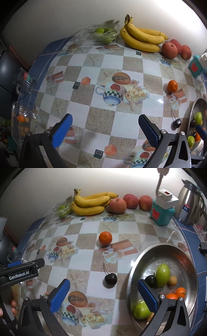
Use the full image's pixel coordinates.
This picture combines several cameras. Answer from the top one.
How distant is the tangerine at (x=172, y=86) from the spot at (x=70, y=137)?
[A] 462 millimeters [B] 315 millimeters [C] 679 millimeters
[B]
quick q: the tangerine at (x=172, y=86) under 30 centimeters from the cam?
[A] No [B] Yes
[B]
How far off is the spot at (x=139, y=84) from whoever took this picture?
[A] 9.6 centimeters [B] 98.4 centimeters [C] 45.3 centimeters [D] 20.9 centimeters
[D]
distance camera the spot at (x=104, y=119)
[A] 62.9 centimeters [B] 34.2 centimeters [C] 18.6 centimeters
[C]
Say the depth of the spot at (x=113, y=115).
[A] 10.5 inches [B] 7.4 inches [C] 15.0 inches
[B]
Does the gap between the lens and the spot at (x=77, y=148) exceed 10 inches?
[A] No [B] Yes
[A]
